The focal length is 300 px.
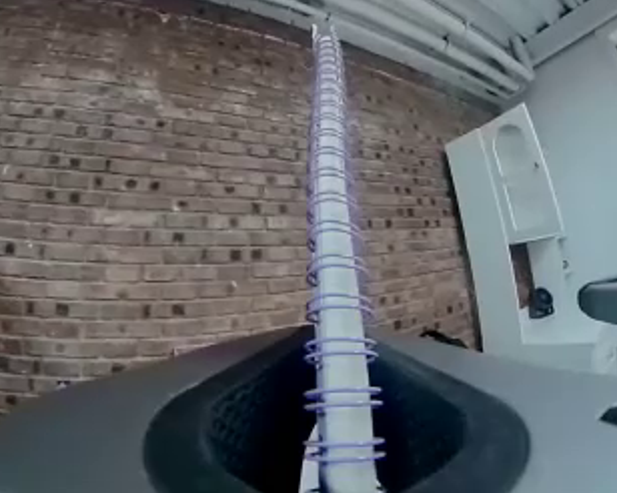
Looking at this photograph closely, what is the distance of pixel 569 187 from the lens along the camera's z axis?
178.8 centimetres

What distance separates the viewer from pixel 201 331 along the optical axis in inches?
39.03

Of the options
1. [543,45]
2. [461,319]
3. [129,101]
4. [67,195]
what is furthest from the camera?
[543,45]

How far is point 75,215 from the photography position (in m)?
0.848

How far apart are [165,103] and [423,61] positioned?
1634 mm

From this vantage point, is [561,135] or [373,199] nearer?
[373,199]

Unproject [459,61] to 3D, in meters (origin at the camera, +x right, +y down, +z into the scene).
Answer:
(1.009, -1.201, 1.609)

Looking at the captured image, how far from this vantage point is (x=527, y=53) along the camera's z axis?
1.818 metres

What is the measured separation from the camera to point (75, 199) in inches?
33.44

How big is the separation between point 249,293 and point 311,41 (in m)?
1.300

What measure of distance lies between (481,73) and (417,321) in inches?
70.17

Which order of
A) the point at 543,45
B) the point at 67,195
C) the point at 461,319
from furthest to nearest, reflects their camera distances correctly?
the point at 543,45 → the point at 461,319 → the point at 67,195

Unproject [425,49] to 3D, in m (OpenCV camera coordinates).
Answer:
(0.753, -1.247, 1.579)

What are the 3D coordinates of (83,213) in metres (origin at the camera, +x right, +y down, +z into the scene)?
(-0.721, -0.075, 0.860)

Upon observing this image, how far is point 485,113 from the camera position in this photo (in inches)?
83.71

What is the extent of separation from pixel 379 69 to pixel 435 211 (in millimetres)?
923

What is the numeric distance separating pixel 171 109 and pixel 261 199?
48.8 centimetres

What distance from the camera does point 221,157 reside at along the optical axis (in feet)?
3.573

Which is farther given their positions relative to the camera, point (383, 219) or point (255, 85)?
point (383, 219)

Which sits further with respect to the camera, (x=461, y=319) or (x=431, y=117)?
(x=431, y=117)

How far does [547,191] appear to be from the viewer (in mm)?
1122

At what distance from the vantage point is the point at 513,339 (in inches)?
52.62

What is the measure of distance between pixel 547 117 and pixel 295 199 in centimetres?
221.4
